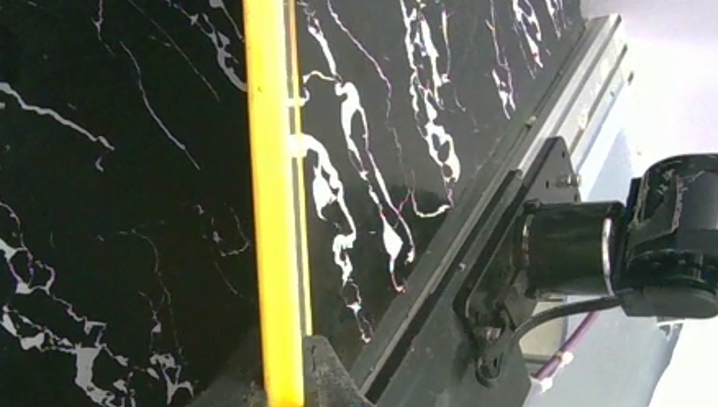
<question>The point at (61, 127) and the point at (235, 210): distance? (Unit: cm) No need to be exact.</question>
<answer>8</answer>
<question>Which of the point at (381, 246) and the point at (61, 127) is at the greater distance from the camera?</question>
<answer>point at (381, 246)</answer>
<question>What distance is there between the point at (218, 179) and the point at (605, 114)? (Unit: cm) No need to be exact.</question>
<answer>48</answer>
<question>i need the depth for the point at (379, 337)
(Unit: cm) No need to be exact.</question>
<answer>37</answer>
